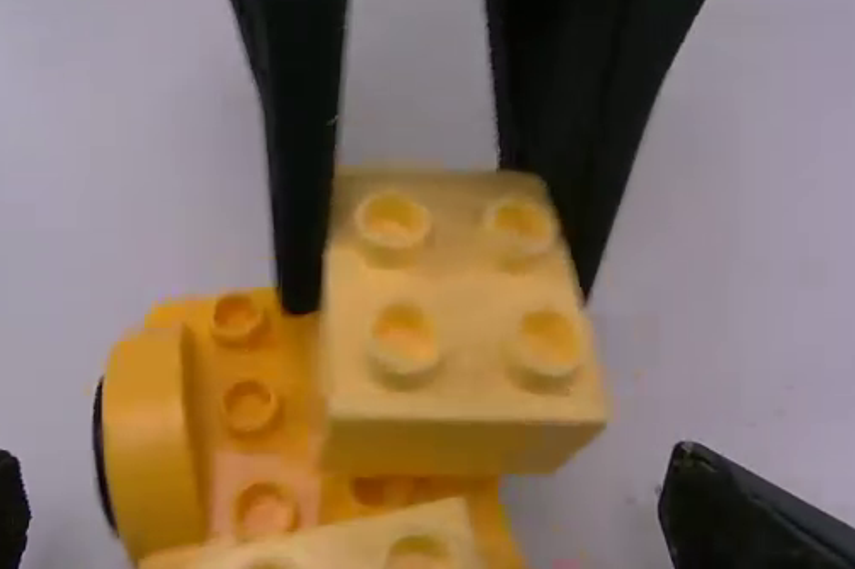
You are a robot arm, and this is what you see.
Relative to my fingers, the square pale-yellow plastic block at (461, 367) is on my right.
The off-center distance of the curved yellow block at (152, 469) from the gripper centerline is 2 centimetres left.
The up/down offset of the curved yellow block at (152, 469) from the tool axis, in the gripper's frame, is 1 centimetre up.
Relative to the camera, the square pale-yellow plastic block at (461, 367) sits at a depth of 7 centimetres.
